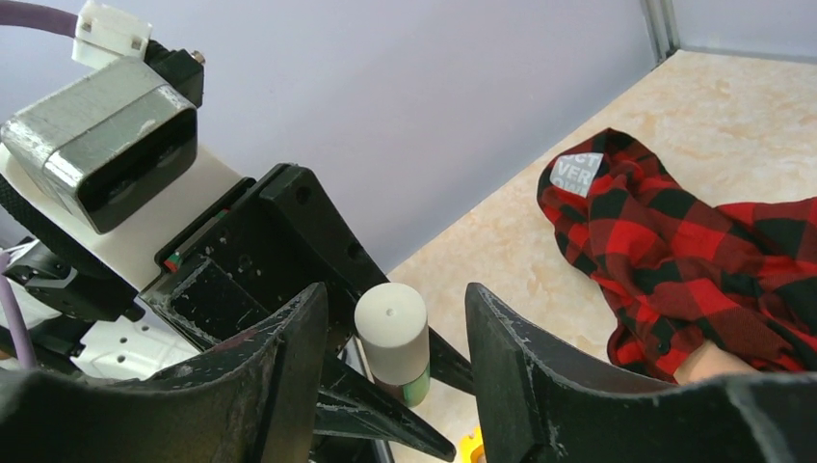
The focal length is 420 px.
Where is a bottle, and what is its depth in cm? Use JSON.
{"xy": [389, 311], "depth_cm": 13.0}
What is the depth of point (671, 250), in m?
0.397
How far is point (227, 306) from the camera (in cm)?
14.3
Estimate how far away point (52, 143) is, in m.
0.104
